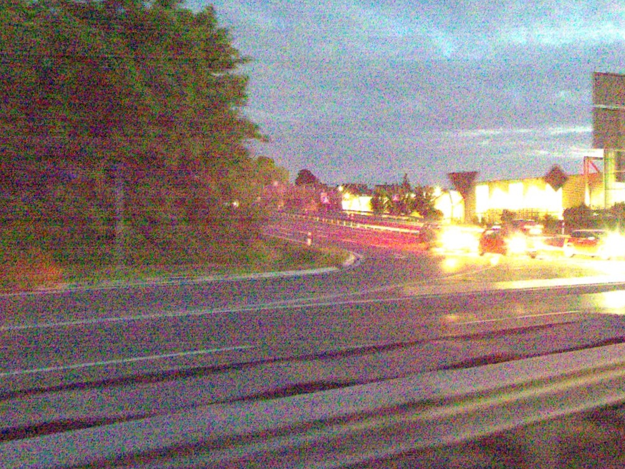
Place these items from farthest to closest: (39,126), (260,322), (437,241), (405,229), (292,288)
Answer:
(405,229), (437,241), (39,126), (292,288), (260,322)

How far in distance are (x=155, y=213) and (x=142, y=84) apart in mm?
4805

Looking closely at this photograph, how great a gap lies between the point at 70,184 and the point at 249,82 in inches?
630

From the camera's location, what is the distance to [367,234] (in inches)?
2204

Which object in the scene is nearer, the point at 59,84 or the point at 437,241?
the point at 59,84

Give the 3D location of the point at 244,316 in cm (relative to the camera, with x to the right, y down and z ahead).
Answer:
(-113, 133, 1059)

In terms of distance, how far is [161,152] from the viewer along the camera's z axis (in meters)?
22.1

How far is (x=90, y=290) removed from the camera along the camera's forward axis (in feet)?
52.4

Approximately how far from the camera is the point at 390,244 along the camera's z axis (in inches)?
1753

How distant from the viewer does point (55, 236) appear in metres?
21.1

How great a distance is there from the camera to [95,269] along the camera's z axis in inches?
818

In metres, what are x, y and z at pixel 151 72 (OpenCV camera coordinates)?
(-5.65, -5.50, 22.28)

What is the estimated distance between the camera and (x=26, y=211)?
20.2 meters

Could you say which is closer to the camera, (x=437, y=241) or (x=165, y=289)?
(x=165, y=289)

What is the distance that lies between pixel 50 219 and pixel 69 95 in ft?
13.4

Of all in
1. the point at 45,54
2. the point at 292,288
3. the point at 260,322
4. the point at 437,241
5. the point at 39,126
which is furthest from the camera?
the point at 437,241

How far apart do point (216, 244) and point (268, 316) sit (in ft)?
52.7

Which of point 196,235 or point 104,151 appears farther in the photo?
point 196,235

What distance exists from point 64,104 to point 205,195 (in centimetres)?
593

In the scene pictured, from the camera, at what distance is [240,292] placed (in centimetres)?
1462

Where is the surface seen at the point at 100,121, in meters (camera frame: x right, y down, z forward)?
(-7.72, -4.00, 23.35)

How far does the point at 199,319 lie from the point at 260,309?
130cm

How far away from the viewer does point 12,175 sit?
2346 cm
